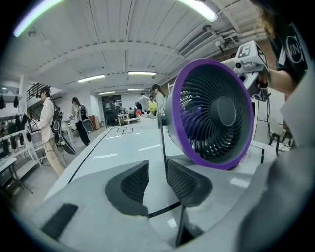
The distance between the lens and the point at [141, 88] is four hundred ninety-seven centimetres.
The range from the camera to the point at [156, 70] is three hundred forty-four centimetres.
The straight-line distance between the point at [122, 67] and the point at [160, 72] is two hundred seven centimetres.
